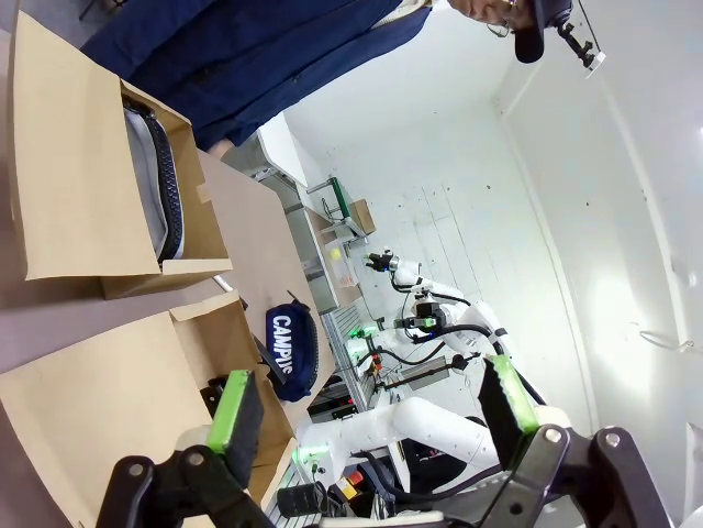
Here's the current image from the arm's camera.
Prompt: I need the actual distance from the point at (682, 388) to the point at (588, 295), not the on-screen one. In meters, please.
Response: approx. 1.153 m

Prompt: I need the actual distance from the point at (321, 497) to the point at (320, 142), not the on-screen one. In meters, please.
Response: approx. 3.001 m

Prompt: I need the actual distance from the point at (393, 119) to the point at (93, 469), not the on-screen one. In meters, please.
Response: approx. 3.408 m

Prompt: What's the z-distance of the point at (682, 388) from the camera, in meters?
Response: approx. 1.700 m

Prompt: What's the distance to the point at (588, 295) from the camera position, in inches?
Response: approx. 107.4 in

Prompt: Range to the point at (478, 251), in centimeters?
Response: approx. 323.6 cm

